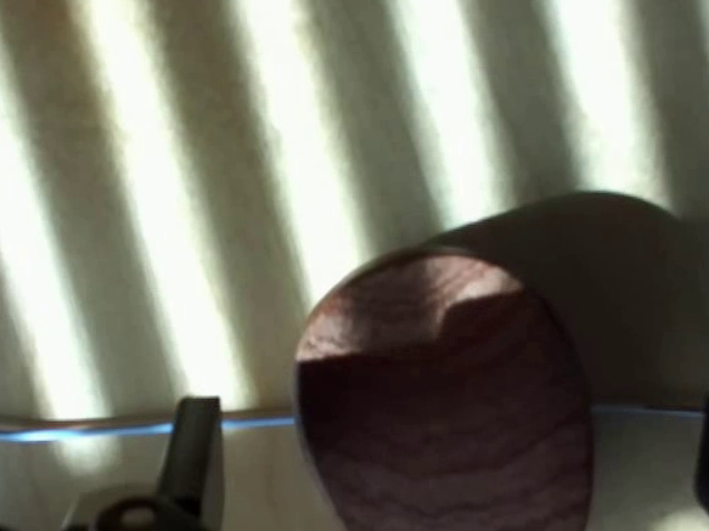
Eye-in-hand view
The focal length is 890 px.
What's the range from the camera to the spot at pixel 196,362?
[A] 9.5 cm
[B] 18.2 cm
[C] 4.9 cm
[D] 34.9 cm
B
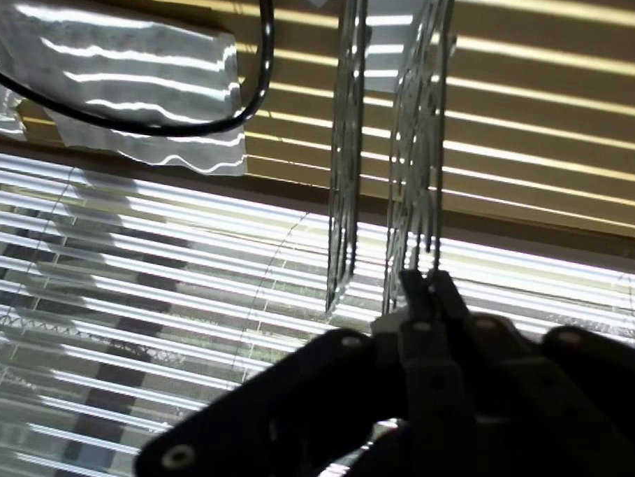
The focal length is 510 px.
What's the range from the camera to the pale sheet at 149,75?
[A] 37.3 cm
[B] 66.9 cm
A
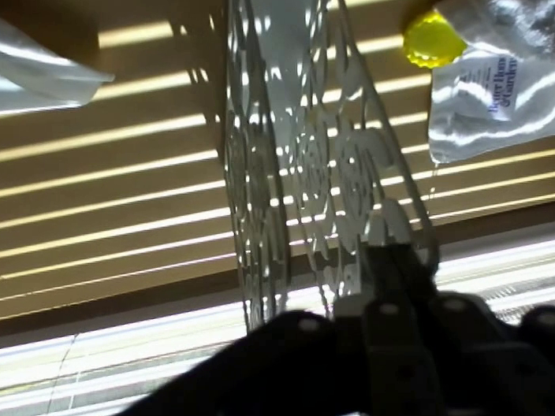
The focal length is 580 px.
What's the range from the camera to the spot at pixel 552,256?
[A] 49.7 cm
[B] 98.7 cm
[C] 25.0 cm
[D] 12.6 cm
A
